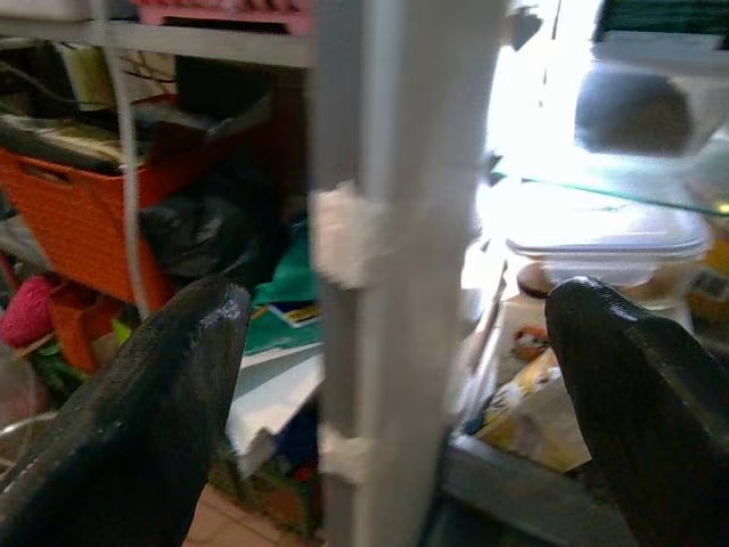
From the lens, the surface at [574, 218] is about 33 cm away.
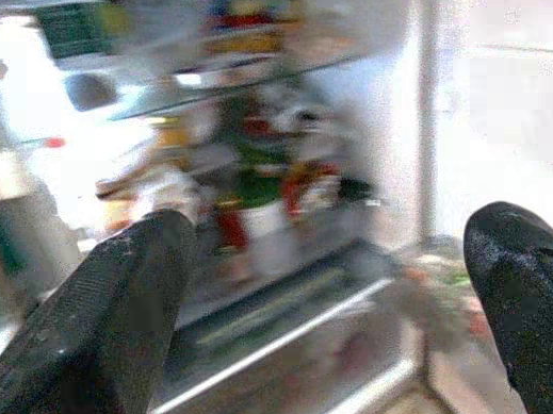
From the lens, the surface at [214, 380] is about 62 cm away.
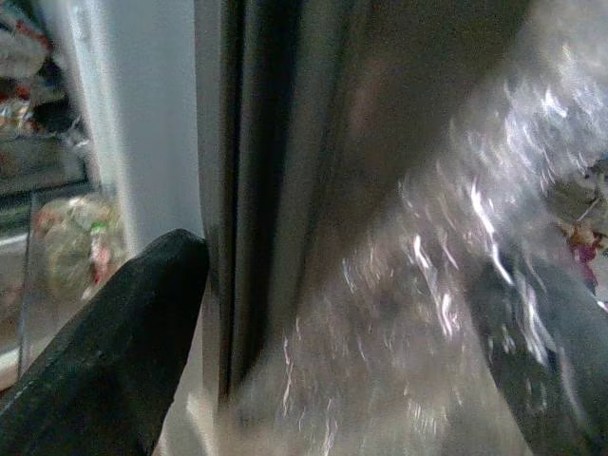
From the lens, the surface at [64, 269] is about 49 cm away.
